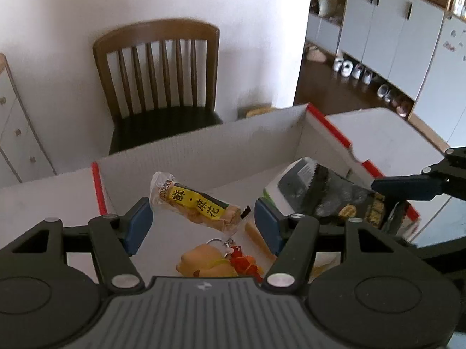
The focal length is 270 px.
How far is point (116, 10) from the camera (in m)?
0.798
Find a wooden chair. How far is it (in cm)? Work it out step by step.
Location: (160, 74)
Edges: (103, 91), (217, 72)
Apparent span = √((217 - 103)² + (91 - 72)²) = 116 px
Real span ≈ 43.1 cm
Distance = focal length · real span / apparent span = 270 · 43.1 / 116 = 100.3 cm
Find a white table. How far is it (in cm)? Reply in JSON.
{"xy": [383, 134], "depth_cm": 44.6}
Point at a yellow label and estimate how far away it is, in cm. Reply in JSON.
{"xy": [194, 204], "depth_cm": 14.7}
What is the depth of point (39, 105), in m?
0.895
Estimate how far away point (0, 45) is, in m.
0.688
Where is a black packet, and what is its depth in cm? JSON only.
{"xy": [340, 198], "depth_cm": 15.3}
